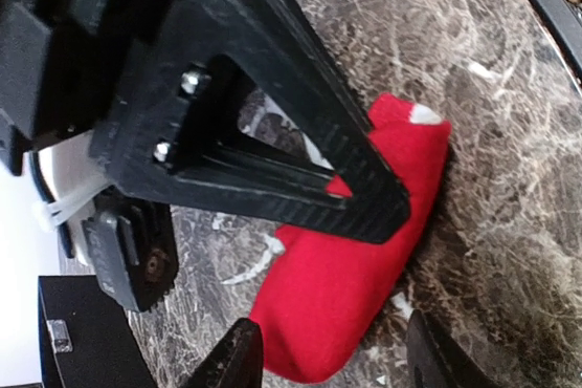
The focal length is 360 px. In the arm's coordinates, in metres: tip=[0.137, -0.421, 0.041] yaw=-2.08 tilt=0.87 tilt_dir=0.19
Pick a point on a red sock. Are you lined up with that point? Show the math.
Red sock: at (340, 282)
Going straight down, the gripper lands at: (361, 321)
Offset right in the image ≈ -0.004 m
Offset up in the image ≈ 0.014 m
Image right, in the arm's axes = (cos(yaw), sin(yaw)) = (cos(-2.08), sin(-2.08)) = (-0.487, -0.873)
Image up, in the arm's axes = (-sin(yaw), cos(yaw)) = (0.873, -0.487)
Move = offset right · image right + offset up · image up = -0.004 · (-0.487, -0.873) + 0.014 · (0.873, -0.487) = (0.014, -0.003) m
New position = tip + move = (0.137, -0.421) + (0.014, -0.003) = (0.151, -0.424) m
Distance to move = √(0.014² + (-0.003)²) = 0.014 m
Lined up (within 0.02 m)? 0.014 < 0.02, so yes
